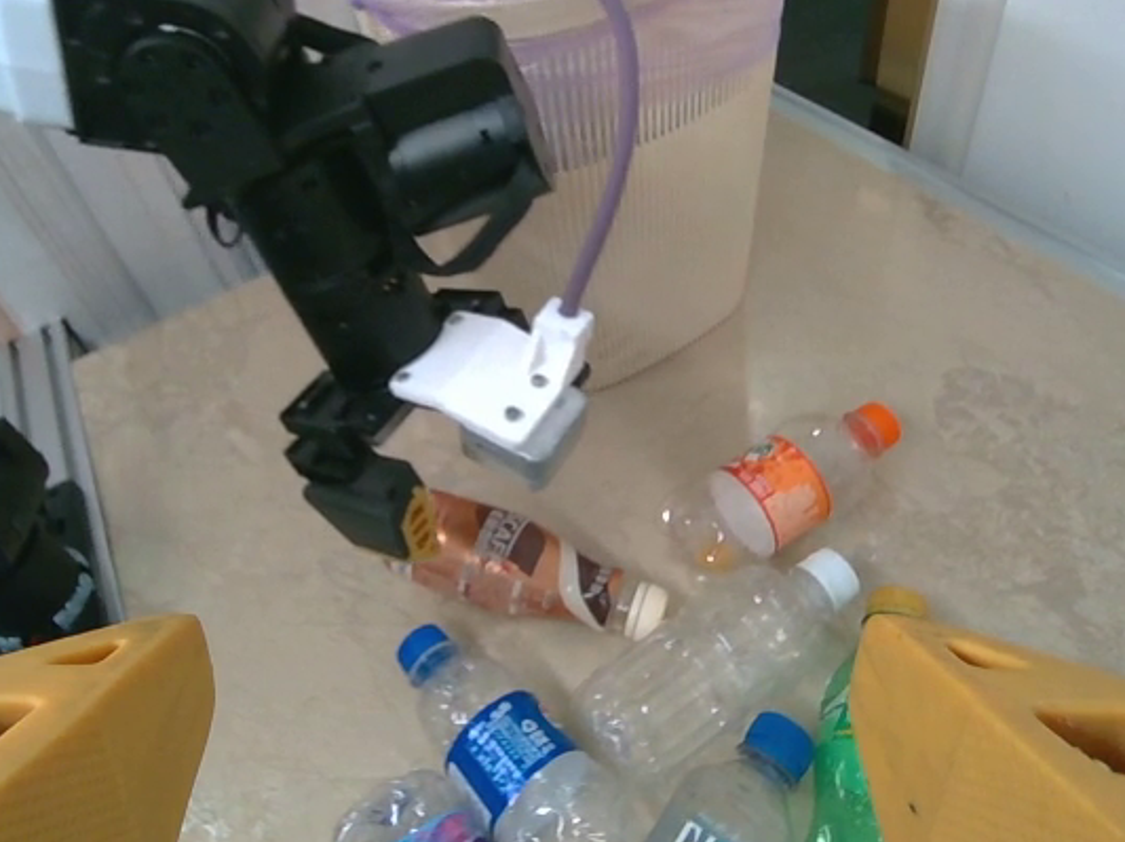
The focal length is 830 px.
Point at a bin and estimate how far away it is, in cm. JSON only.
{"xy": [657, 106], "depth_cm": 45.5}
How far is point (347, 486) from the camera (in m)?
0.366
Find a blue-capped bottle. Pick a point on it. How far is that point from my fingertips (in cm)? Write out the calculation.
Where the fingertips would meet: at (530, 653), depth ~ 9.4 cm
Blue-capped bottle: at (488, 729), depth ~ 39.7 cm
Ahead = object depth - fingertip depth = 39.7 - 9.4 = 30.3 cm
Right of the fingertips ~ -1.8 cm
Down from the fingertips ~ 14.6 cm
Distance = sqrt(ahead**2 + right**2 + down**2) = sqrt(30.3**2 + (-1.8)**2 + 14.6**2) = 33.7 cm
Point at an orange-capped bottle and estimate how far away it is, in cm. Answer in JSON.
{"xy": [784, 486], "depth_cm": 46.4}
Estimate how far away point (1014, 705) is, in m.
0.069
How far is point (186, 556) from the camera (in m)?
0.566
